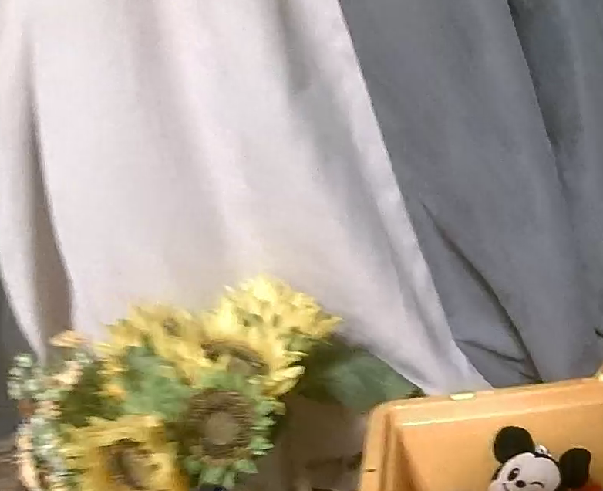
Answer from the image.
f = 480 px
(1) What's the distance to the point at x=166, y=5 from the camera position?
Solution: 0.409 m, roughly.
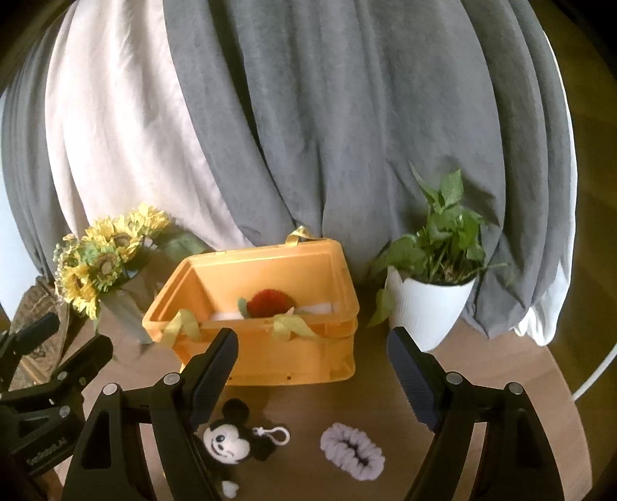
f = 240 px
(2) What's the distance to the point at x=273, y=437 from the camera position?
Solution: 0.251 m, roughly.
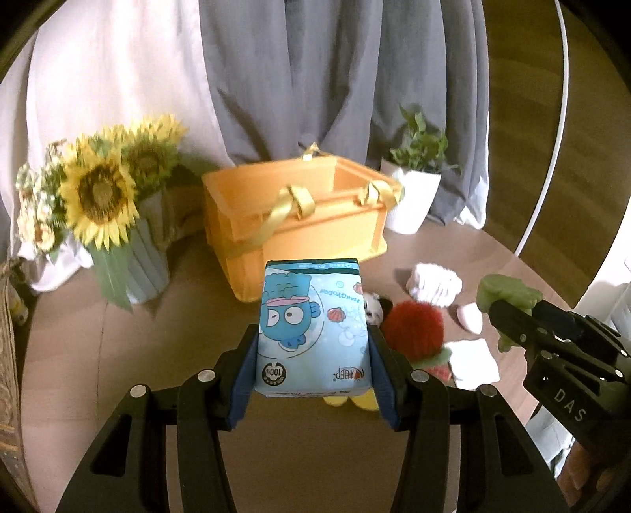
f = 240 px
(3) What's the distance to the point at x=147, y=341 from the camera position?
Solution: 0.263 m, roughly.
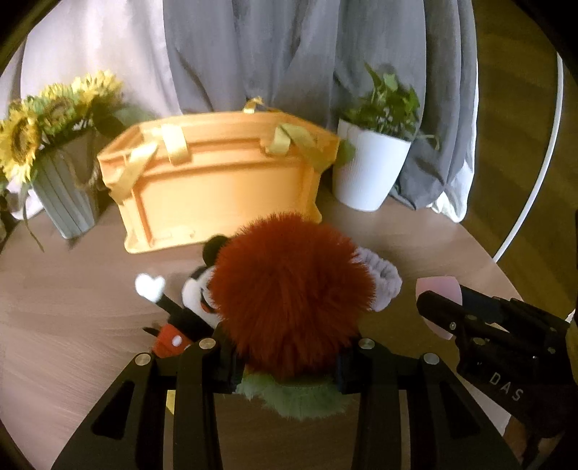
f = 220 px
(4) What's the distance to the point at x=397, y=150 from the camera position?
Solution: 0.306 m, roughly.
